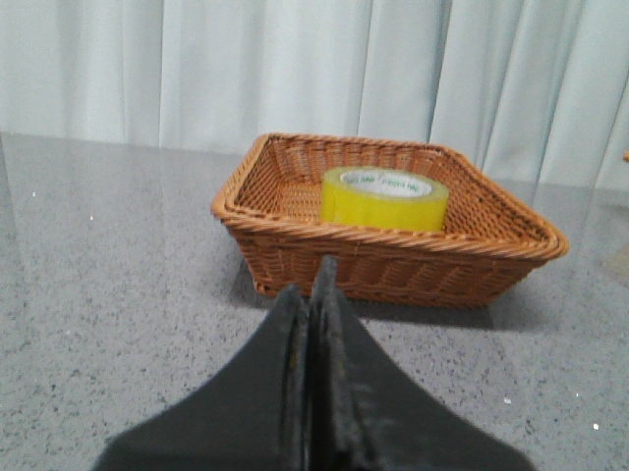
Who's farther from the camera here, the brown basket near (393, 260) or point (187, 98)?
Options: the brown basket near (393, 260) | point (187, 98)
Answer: point (187, 98)
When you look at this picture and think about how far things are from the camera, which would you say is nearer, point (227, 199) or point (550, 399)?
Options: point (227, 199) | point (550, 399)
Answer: point (550, 399)
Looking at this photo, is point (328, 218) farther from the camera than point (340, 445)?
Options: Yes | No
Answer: Yes
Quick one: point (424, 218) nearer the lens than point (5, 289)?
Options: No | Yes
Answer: No
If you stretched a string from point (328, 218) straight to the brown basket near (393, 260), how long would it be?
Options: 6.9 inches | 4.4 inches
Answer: 4.4 inches
